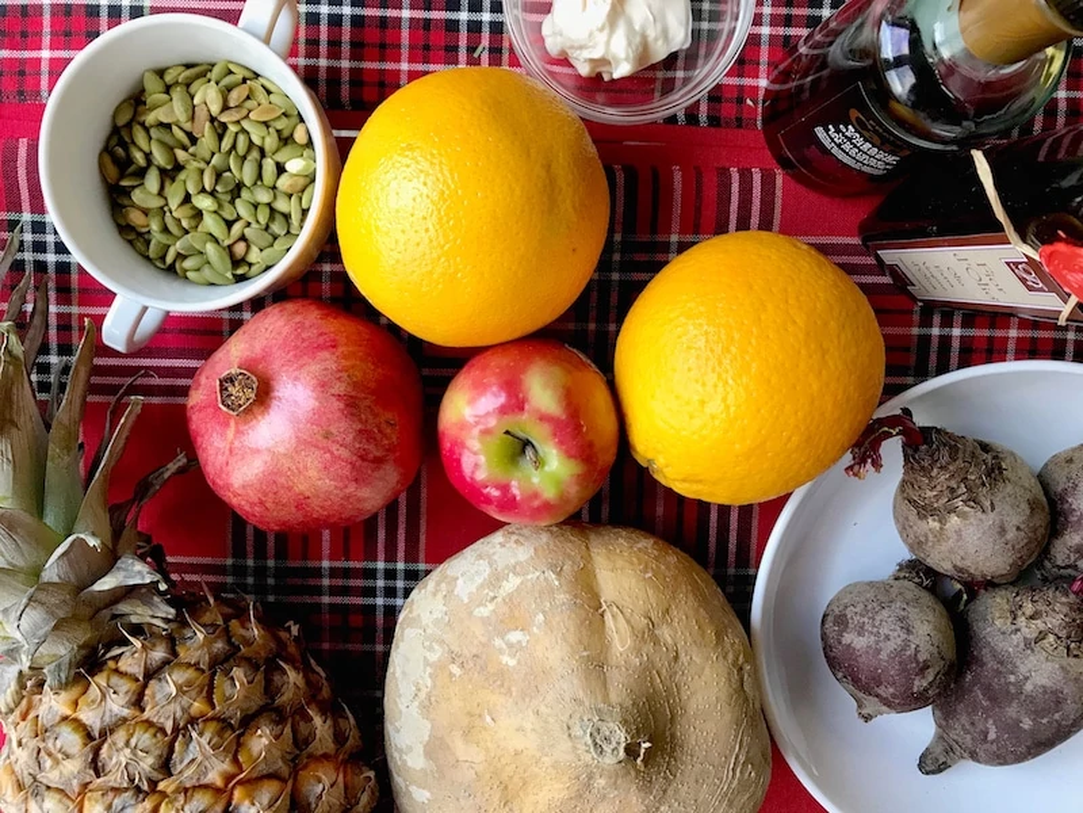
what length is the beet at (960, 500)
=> 7.9cm
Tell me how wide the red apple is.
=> 6.5cm
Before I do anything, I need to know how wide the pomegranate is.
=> 8.5cm
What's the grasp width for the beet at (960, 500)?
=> 5.2cm
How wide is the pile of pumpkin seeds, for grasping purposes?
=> 7.8cm
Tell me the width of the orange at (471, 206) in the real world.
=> 9.4cm
